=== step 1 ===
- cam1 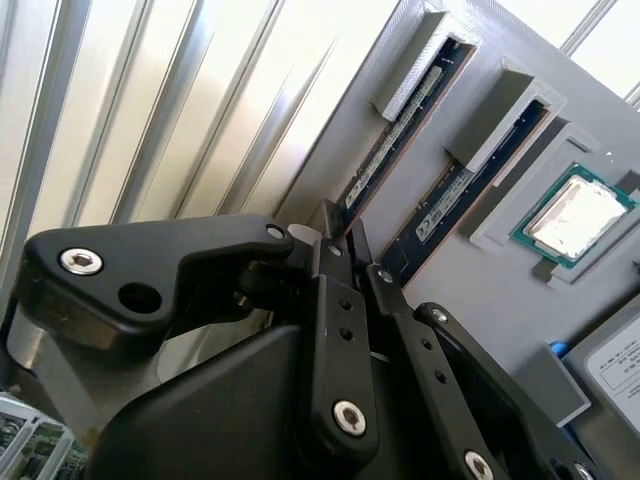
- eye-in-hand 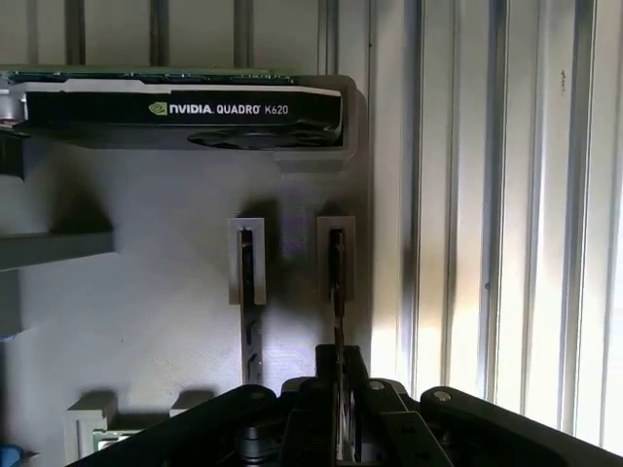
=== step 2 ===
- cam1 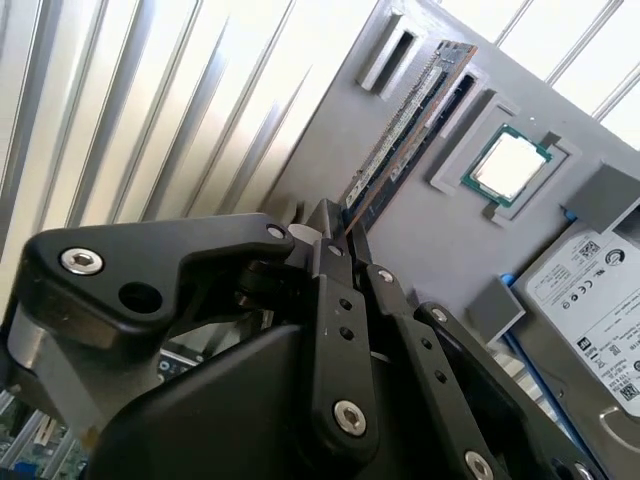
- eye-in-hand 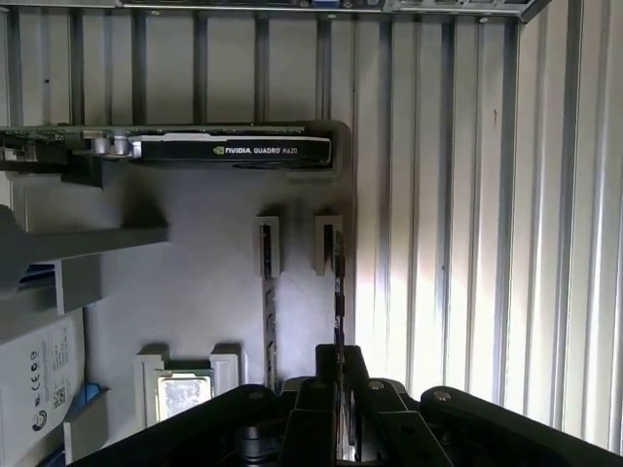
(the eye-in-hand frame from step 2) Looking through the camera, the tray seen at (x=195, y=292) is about 24.3 centimeters away.
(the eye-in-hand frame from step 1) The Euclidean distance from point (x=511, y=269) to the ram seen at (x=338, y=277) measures 8.4 centimeters.
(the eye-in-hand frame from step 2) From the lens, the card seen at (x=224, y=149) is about 16.6 centimeters away.
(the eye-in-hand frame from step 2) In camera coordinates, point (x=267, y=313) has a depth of 22.9 centimeters.
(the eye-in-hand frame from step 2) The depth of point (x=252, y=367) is 24.7 centimeters.
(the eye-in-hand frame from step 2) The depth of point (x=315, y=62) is 23.9 centimeters.
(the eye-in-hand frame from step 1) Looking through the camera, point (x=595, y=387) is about 18.7 centimeters away.
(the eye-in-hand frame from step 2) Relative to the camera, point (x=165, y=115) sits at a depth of 24.1 centimeters.
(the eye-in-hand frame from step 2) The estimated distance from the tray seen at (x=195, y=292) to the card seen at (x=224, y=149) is 11.2 centimeters.
